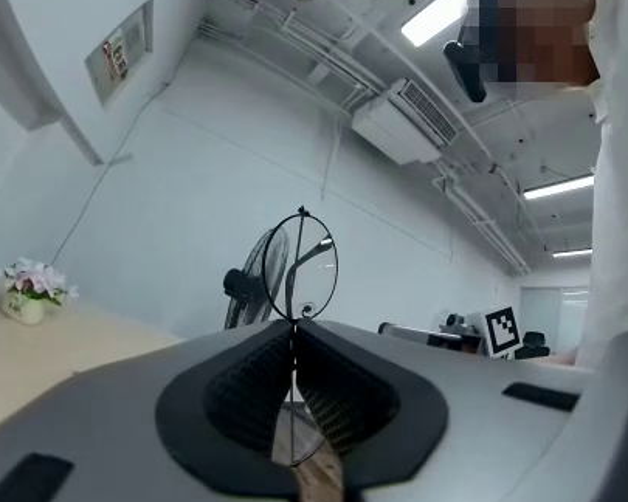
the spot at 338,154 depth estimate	245 centimeters
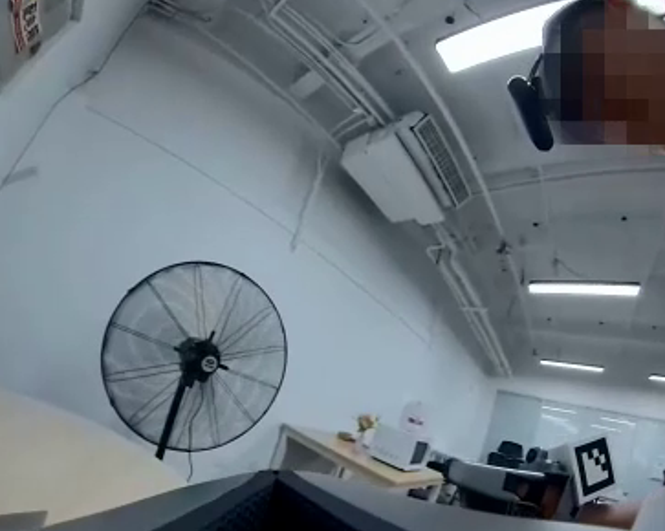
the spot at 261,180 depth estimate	206 centimeters
